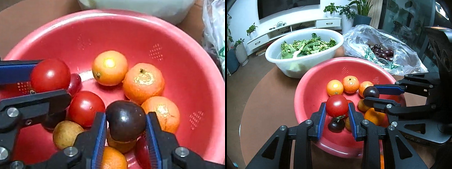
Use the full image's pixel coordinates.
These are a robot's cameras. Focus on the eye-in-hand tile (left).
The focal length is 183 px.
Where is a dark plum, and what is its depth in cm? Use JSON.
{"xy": [125, 120], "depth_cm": 11.2}
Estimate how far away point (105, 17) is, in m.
0.18
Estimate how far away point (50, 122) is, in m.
0.14
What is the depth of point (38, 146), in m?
0.14
